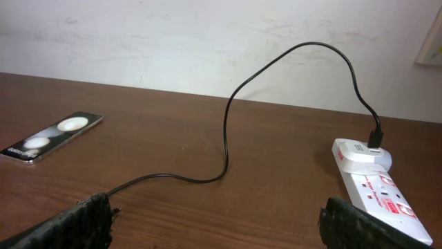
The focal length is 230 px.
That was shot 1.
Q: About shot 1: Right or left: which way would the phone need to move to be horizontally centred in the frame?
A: right
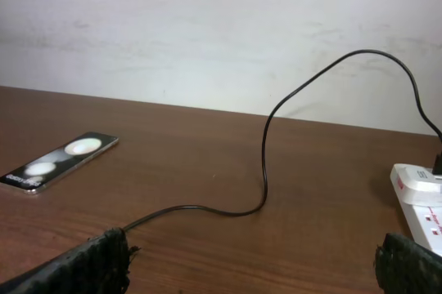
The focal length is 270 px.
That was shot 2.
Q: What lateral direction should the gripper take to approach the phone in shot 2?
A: left
